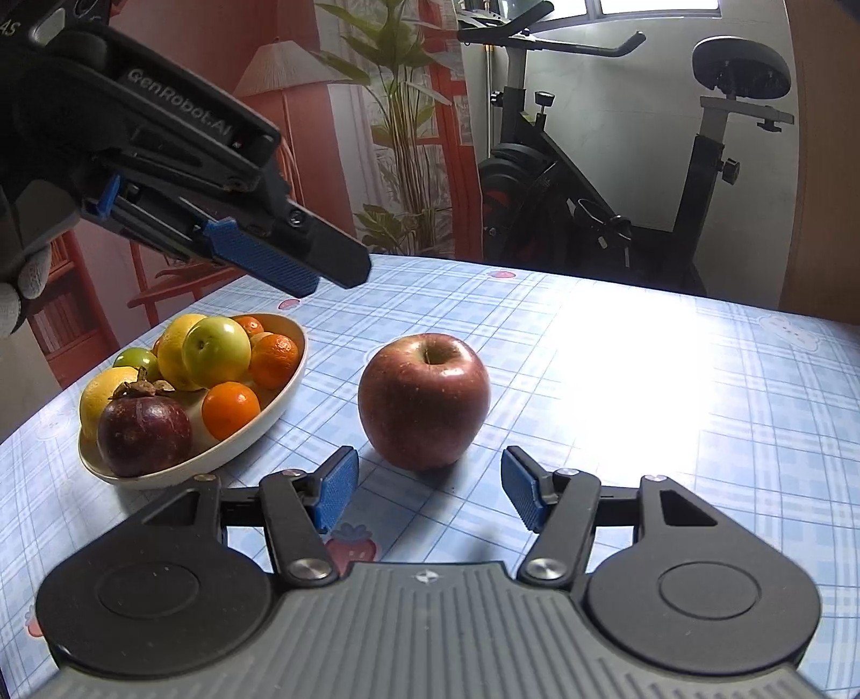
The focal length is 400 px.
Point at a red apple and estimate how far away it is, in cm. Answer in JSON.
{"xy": [425, 400], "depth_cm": 16.4}
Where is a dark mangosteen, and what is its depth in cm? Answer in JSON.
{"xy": [144, 430], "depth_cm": 17.0}
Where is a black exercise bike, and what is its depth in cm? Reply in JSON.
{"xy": [592, 204], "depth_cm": 74.7}
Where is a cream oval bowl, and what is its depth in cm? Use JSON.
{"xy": [252, 435], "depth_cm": 20.3}
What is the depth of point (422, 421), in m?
0.164
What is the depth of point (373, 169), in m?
0.903
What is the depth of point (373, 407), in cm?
17.3
